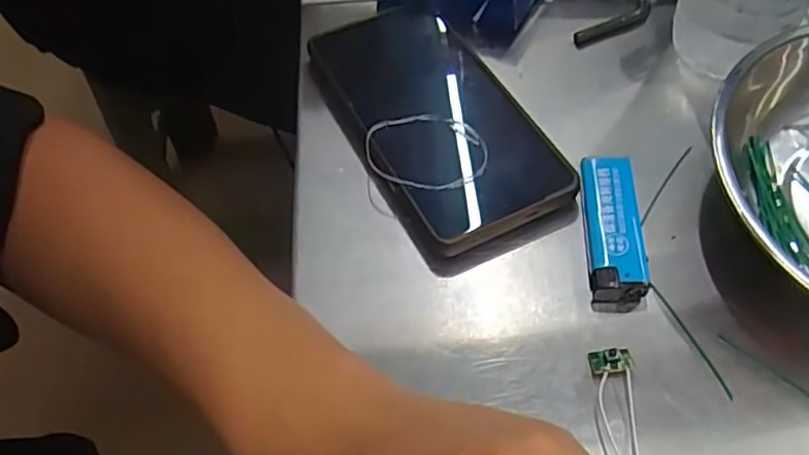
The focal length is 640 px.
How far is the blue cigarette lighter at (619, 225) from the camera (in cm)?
29.2
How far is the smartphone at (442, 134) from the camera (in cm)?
32.9
